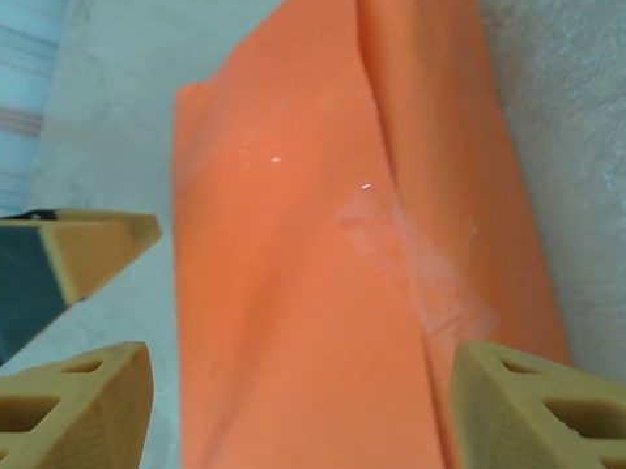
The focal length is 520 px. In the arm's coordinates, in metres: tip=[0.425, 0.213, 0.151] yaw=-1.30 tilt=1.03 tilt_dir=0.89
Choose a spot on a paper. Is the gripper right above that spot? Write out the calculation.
Paper: at (315, 288)
Going straight down, the gripper lands at: (565, 352)
Error right in the picture ≈ -0.052 m
Error up in the picture ≈ 0.021 m
Picture right, in the arm's axes = (cos(yaw), sin(yaw)) = (cos(-1.30), sin(-1.30)) = (0.267, -0.964)
Picture up, in the arm's axes = (-sin(yaw), cos(yaw)) = (0.964, 0.267)
Move = error right × picture right + error up × picture up = -0.052 × (0.267, -0.964) + 0.021 × (0.964, 0.267) = (0.006, 0.056) m
Target = tip + move = (0.425, 0.213) + (0.006, 0.056) = (0.431, 0.269) m
Length of the move = √(0.006² + 0.056²) = 0.056 m
Lined up (within 0.02 m)? 0.056 ≥ 0.02, so no
